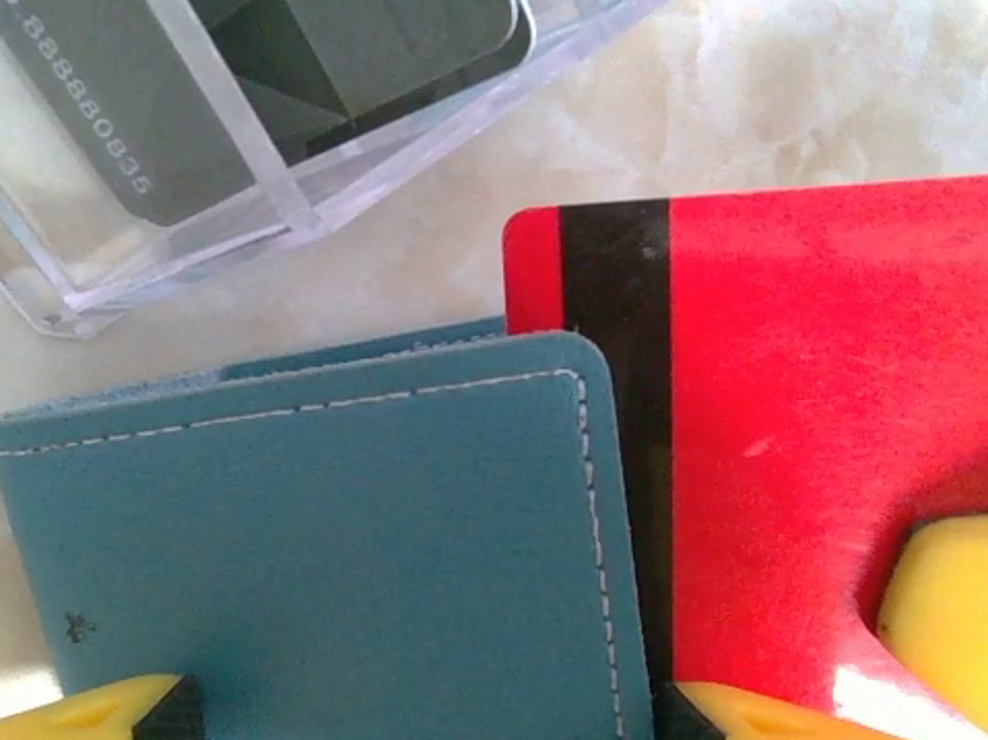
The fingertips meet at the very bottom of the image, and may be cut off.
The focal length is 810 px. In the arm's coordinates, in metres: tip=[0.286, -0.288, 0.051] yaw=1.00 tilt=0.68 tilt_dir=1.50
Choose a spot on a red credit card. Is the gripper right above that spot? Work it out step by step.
Red credit card: at (850, 438)
Going straight down, the gripper lands at: (430, 719)
Offset right in the image ~ 0.033 m
Offset up in the image ~ 0.034 m
Image right, in the arm's axes = (cos(yaw), sin(yaw)) = (cos(1.00), sin(1.00)) = (0.540, 0.841)
Image up, in the arm's axes = (-sin(yaw), cos(yaw)) = (-0.841, 0.540)
Move = offset right * image right + offset up * image up = 0.033 * (0.540, 0.841) + 0.034 * (-0.841, 0.540) = (-0.011, 0.046) m
Target = tip + move = (0.286, -0.288) + (-0.011, 0.046) = (0.275, -0.242) m
Distance to move = sqrt((-0.011)**2 + 0.046**2) = 0.047 m
Lined up (within 0.02 m)? 0.047 >= 0.02, so no
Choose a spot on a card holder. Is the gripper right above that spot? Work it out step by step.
Card holder: at (353, 559)
Going straight down, the gripper lands at: (430, 719)
Offset right in the image ~ -0.010 m
Offset up in the image ~ 0.021 m
Image right, in the arm's axes = (cos(yaw), sin(yaw)) = (cos(1.00), sin(1.00)) = (0.540, 0.841)
Image up, in the arm's axes = (-sin(yaw), cos(yaw)) = (-0.841, 0.540)
Move = offset right * image right + offset up * image up = -0.010 * (0.540, 0.841) + 0.021 * (-0.841, 0.540) = (-0.023, 0.003) m
Target = tip + move = (0.286, -0.288) + (-0.023, 0.003) = (0.263, -0.285) m
Distance to move = sqrt((-0.023)**2 + 0.003**2) = 0.023 m
Lined up (within 0.02 m)? 0.023 >= 0.02, so no
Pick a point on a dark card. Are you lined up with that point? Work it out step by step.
Dark card: at (145, 95)
Going straight down, the gripper lands at: (430, 719)
Offset right in the image ~ -0.025 m
Offset up in the image ~ 0.068 m
Image right, in the arm's axes = (cos(yaw), sin(yaw)) = (cos(1.00), sin(1.00)) = (0.540, 0.841)
Image up, in the arm's axes = (-sin(yaw), cos(yaw)) = (-0.841, 0.540)
Move = offset right * image right + offset up * image up = -0.025 * (0.540, 0.841) + 0.068 * (-0.841, 0.540) = (-0.071, 0.016) m
Target = tip + move = (0.286, -0.288) + (-0.071, 0.016) = (0.215, -0.272) m
Distance to move = sqrt((-0.071)**2 + 0.016**2) = 0.073 m
Lined up (within 0.02 m)? 0.073 >= 0.02, so no
